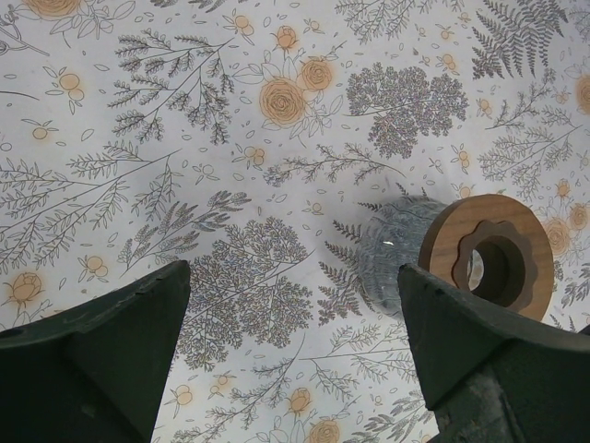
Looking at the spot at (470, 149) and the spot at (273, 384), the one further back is the spot at (470, 149).
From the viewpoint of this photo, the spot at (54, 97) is 252 millimeters away.
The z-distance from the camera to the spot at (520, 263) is 233 millimeters.
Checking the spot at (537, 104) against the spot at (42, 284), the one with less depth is the spot at (42, 284).
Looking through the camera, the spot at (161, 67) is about 274 millimeters away.
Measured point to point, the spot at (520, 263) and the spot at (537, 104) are 245 millimeters apart.
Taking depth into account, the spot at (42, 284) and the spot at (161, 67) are 179 millimeters apart.
